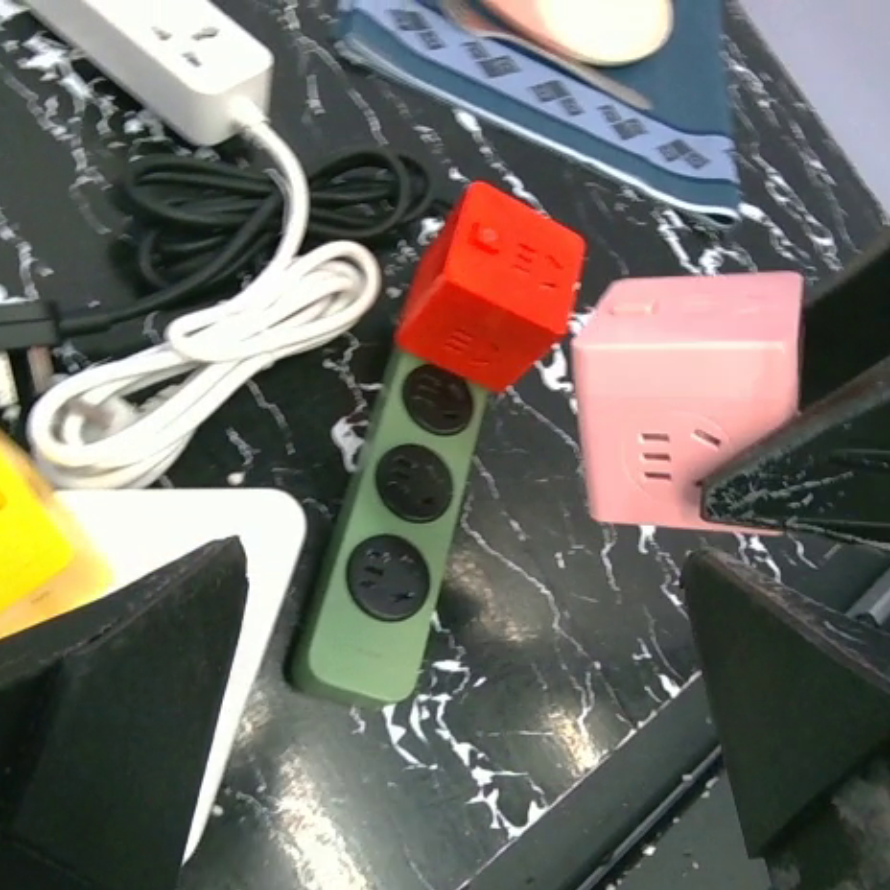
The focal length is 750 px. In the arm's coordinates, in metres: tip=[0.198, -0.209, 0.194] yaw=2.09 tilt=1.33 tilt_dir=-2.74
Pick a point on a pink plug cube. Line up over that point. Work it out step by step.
Pink plug cube: pixel (687, 363)
Going straight down, the gripper lands at: (276, 688)
Offset right in the picture ≈ 0.060 m
Offset up in the picture ≈ 0.063 m
Picture right, in the arm's axes = (cos(yaw), sin(yaw)) = (cos(2.09), sin(2.09)) = (-0.496, 0.868)
Picture up, in the arm's axes = (-sin(yaw), cos(yaw)) = (-0.868, -0.496)
Move = offset right · picture right + offset up · picture up = 0.060 · (-0.496, 0.868) + 0.063 · (-0.868, -0.496) = (-0.084, 0.021) m
New position = tip + move = (0.198, -0.209) + (-0.084, 0.021) = (0.114, -0.188) m
Distance to move = √((-0.084)² + 0.021²) = 0.087 m
Lined up before moving (within 0.02 m)? 0.087 ≥ 0.02, so no
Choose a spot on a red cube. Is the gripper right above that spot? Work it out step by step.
Red cube: pixel (495, 286)
Going straight down, the gripper lands at: (276, 688)
Offset right in the picture ≈ 0.052 m
Offset up in the picture ≈ 0.153 m
Picture right, in the arm's axes = (cos(yaw), sin(yaw)) = (cos(2.09), sin(2.09)) = (-0.496, 0.868)
Picture up, in the arm's axes = (-sin(yaw), cos(yaw)) = (-0.868, -0.496)
Move = offset right · picture right + offset up · picture up = 0.052 · (-0.496, 0.868) + 0.153 · (-0.868, -0.496) = (-0.159, -0.031) m
New position = tip + move = (0.198, -0.209) + (-0.159, -0.031) = (0.039, -0.240) m
Distance to move = √((-0.159)² + (-0.031)²) = 0.162 m
Lined up (within 0.02 m)? 0.162 ≥ 0.02, so no
